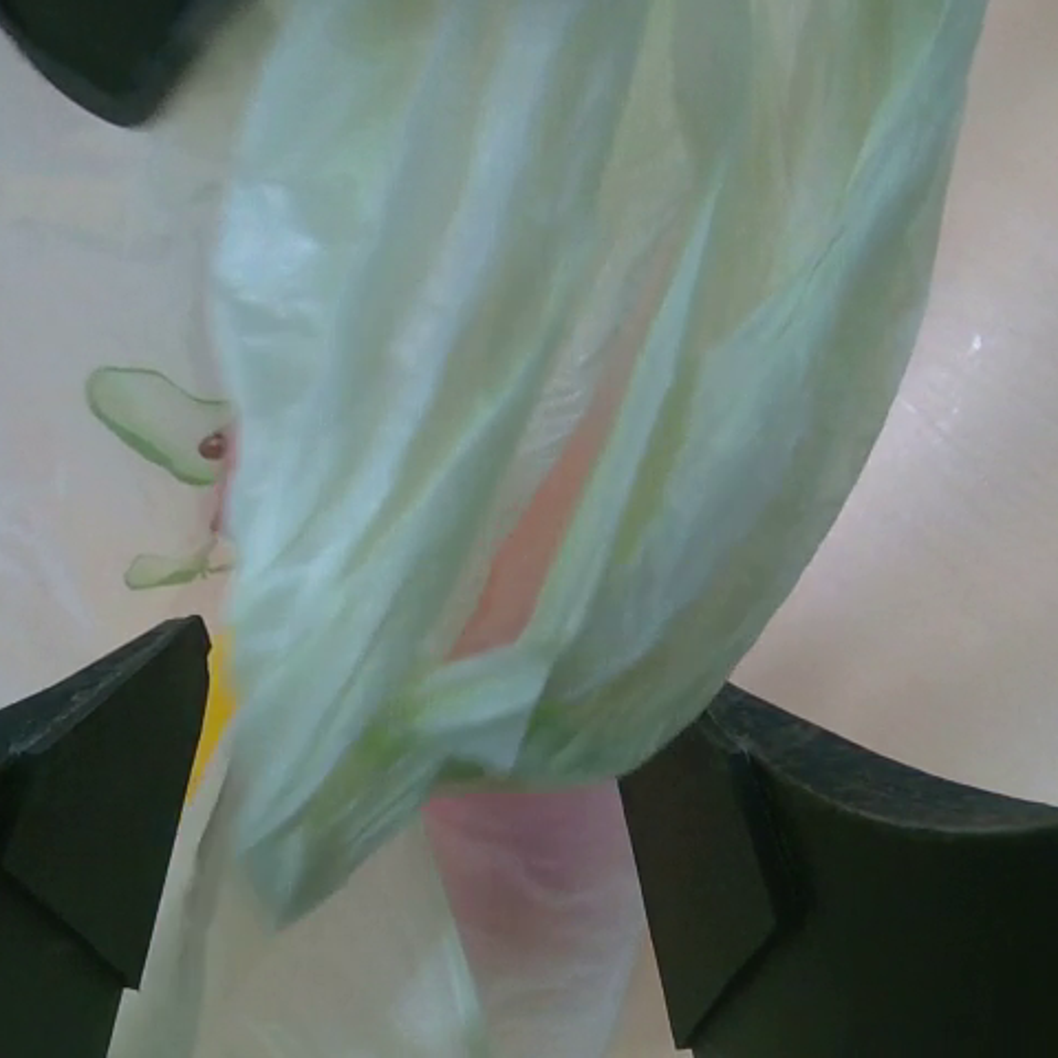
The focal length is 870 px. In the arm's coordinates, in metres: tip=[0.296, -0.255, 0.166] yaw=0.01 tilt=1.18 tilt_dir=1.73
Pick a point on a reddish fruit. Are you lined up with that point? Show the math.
Reddish fruit: at (516, 867)
Spot straight below the gripper: (570, 701)
Gap right in the picture ≈ -0.021 m
Gap up in the picture ≈ -0.053 m
Picture right, in the arm's axes = (cos(yaw), sin(yaw)) = (cos(0.01), sin(0.01)) = (1.000, 0.010)
Picture up, in the arm's axes = (-sin(yaw), cos(yaw)) = (-0.010, 1.000)
Move = gap right * picture right + gap up * picture up = -0.021 * (1.000, 0.010) + (-0.053) * (-0.010, 1.000) = (-0.020, -0.053) m
Goal = tip + move = (0.296, -0.255) + (-0.020, -0.053) = (0.276, -0.308) m
Distance to move = sqrt((-0.020)^2 + (-0.053)^2) = 0.057 m
Lined up (within 0.02 m)? 0.057 >= 0.02, so no
